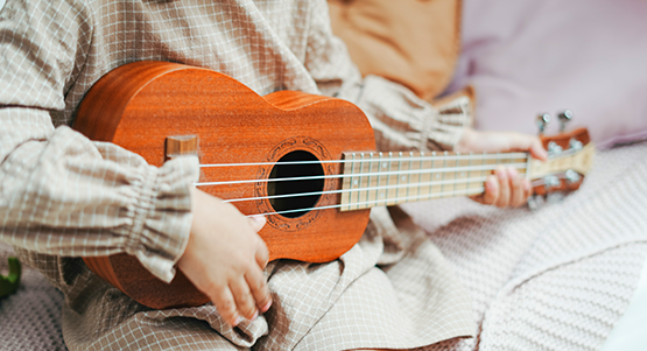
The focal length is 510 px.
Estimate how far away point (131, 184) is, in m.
0.34
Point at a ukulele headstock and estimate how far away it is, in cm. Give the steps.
Location: (562, 159)
Edge pixels: (547, 194), (571, 114)
Size in the image = √((571 - 547)² + (194 - 114)²) = 84 px
Physical size ≈ 10.1 cm
Depth = focal length · physical size / size in the image = 510 · 10.1 / 84 = 61.3 cm
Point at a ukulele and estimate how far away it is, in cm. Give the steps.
Location: (283, 162)
Edge pixels: (77, 127), (577, 187)
Size in the image = √((577 - 77)² + (187 - 127)²) = 504 px
Physical size ≈ 43.0 cm
Depth = focal length · physical size / size in the image = 510 · 43.0 / 504 = 43.5 cm
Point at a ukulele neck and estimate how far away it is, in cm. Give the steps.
Location: (417, 175)
Edge pixels: (343, 184), (529, 161)
Size in the image = √((529 - 343)² + (184 - 161)²) = 187 px
Physical size ≈ 18.8 cm
Depth = focal length · physical size / size in the image = 510 · 18.8 / 187 = 51.3 cm
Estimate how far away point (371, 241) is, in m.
0.55
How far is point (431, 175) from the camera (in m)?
0.53
